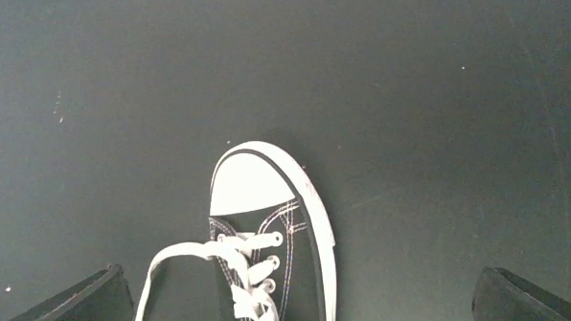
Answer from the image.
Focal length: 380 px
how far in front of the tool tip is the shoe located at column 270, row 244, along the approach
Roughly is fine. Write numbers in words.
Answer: Five inches.
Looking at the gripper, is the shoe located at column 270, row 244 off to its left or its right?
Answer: Left.
